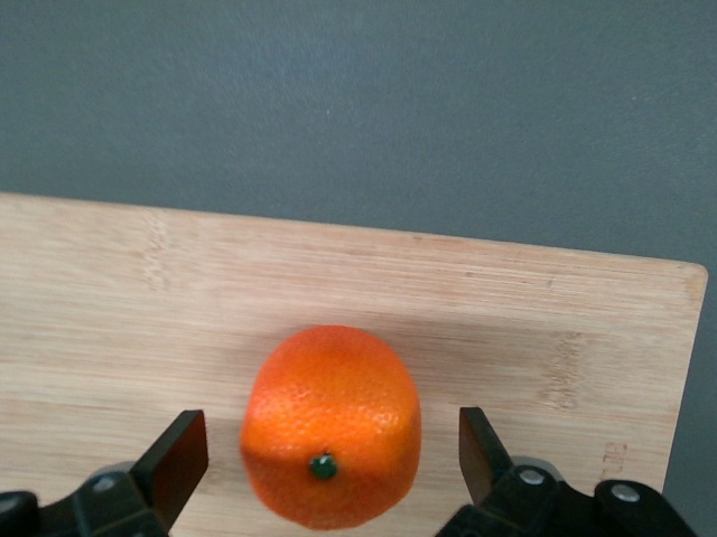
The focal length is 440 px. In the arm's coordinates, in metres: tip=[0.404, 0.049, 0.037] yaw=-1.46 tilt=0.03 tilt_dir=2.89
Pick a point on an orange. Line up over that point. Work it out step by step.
Orange: pixel (329, 436)
Where the gripper would land: (334, 437)
Error right in the image ≈ 0.001 m
Error up in the image ≈ 0.015 m
Image right, in the arm's axes = (cos(yaw), sin(yaw)) = (cos(-1.46), sin(-1.46)) = (0.111, -0.994)
Image up, in the arm's axes = (-sin(yaw), cos(yaw)) = (0.994, 0.111)
Move = error right × image right + error up × image up = 0.001 × (0.111, -0.994) + 0.015 × (0.994, 0.111) = (0.015, 0.001) m
New position = tip + move = (0.404, 0.049) + (0.015, 0.001) = (0.419, 0.050) m
Length of the move = √(0.015² + 0.001²) = 0.015 m
Already lined up (within 0.02 m)? 0.015 < 0.02, so yes
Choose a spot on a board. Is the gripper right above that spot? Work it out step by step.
Board: pixel (142, 313)
Where the gripper would land: (334, 437)
Error right in the image ≈ -0.085 m
Error up in the image ≈ 0.044 m
Image right, in the arm's axes = (cos(yaw), sin(yaw)) = (cos(-1.46), sin(-1.46)) = (0.111, -0.994)
Image up, in the arm's axes = (-sin(yaw), cos(yaw)) = (0.994, 0.111)
Move = error right × image right + error up × image up = -0.085 × (0.111, -0.994) + 0.044 × (0.994, 0.111) = (0.034, 0.089) m
New position = tip + move = (0.404, 0.049) + (0.034, 0.089) = (0.438, 0.138) m
Length of the move = √(0.034² + 0.089²) = 0.095 m
Lined up (within 0.02 m)? 0.095 ≥ 0.02, so no
